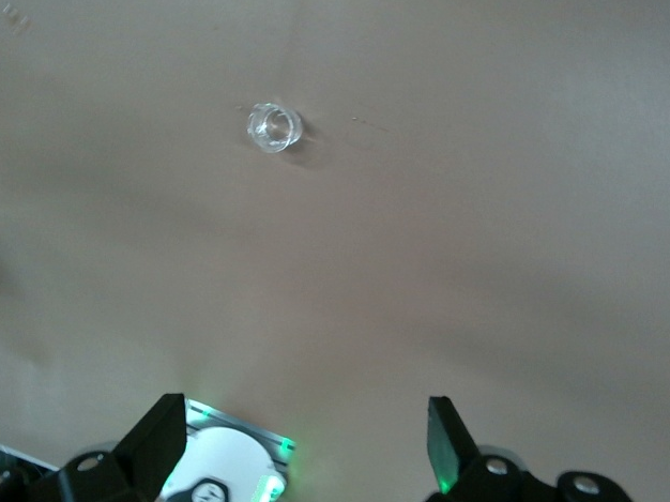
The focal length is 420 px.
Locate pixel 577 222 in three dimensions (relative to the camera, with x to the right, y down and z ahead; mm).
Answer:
(278, -33, 469)

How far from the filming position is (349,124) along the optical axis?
474 millimetres

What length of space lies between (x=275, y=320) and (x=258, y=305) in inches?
1.24

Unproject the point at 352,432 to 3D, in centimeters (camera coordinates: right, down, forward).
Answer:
(2.7, 27.3, 61.7)

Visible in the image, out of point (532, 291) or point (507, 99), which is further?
point (532, 291)

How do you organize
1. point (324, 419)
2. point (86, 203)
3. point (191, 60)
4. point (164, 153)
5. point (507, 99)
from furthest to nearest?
point (324, 419) > point (86, 203) > point (164, 153) > point (191, 60) > point (507, 99)

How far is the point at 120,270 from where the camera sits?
587 mm

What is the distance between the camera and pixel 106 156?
535 millimetres

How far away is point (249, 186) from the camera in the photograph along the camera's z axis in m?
0.517

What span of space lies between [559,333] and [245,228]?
0.420 meters

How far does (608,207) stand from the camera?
18.07 inches

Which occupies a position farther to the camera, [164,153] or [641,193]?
[164,153]

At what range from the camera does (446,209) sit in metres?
0.488

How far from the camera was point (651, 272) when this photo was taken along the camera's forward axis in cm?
47.4

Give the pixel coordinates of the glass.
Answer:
(275, 127)

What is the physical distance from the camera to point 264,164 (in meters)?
0.505

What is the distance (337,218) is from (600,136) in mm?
302

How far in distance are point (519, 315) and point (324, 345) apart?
0.846 ft
